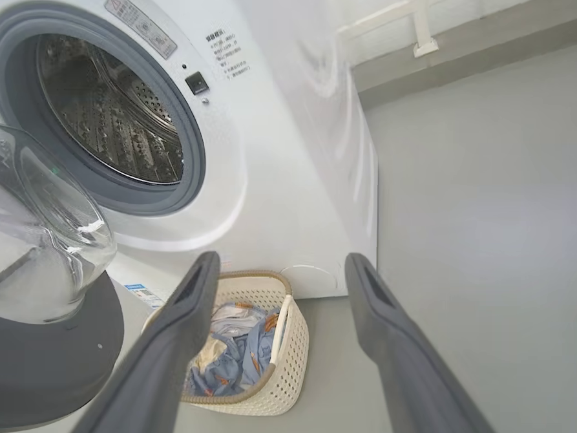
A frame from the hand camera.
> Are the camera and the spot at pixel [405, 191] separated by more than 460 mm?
Yep.
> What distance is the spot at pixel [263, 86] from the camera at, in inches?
Approximately 13.7 in.
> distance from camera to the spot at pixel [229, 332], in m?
Approximately 0.605 m.
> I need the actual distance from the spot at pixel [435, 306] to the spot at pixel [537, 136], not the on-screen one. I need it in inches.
Approximately 19.0 in.
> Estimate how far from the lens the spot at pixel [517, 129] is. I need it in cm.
Approximately 76.8 cm.
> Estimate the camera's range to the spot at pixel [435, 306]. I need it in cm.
Approximately 54.5 cm.
